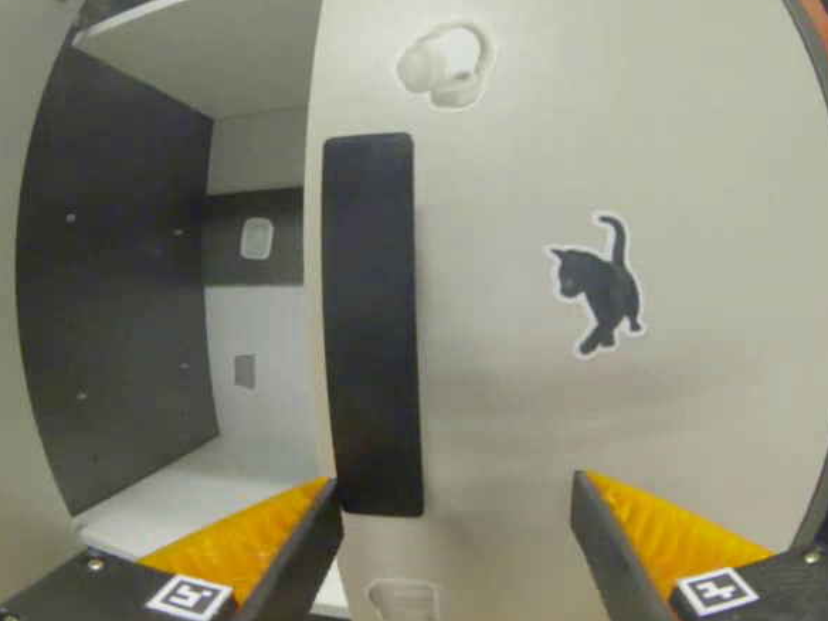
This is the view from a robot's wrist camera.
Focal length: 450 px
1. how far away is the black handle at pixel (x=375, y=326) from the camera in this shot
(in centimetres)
approximately 13.2 cm
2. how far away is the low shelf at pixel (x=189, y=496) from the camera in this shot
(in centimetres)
approximately 31.6 cm
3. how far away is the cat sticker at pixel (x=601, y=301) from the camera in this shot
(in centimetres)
approximately 16.4 cm
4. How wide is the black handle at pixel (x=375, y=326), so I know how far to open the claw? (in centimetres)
approximately 2.8 cm
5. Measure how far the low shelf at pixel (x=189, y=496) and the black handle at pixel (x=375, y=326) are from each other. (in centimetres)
approximately 33.9 cm
